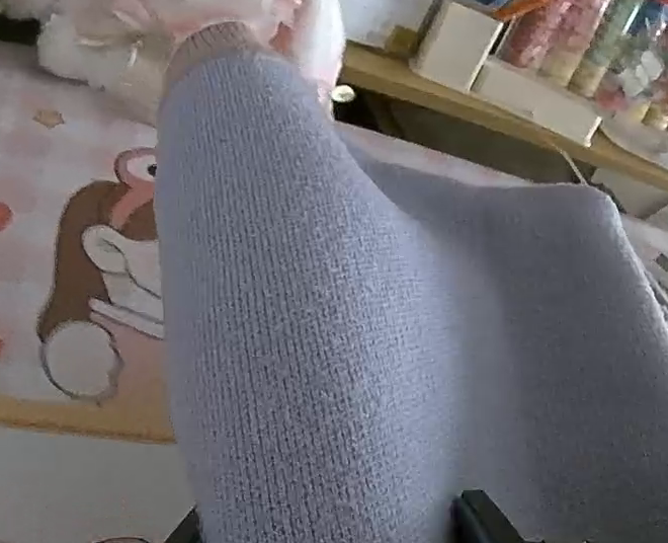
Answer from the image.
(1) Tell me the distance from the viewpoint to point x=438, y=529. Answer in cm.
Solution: Roughly 12.6 cm.
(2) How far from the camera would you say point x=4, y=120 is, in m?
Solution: Roughly 0.437 m.
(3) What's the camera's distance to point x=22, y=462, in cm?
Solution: Roughly 26.4 cm.
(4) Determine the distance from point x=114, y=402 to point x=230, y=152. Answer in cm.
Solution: Roughly 17.6 cm.
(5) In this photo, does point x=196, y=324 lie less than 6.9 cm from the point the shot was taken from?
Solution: Nope.
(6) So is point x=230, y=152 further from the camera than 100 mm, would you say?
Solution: Yep.
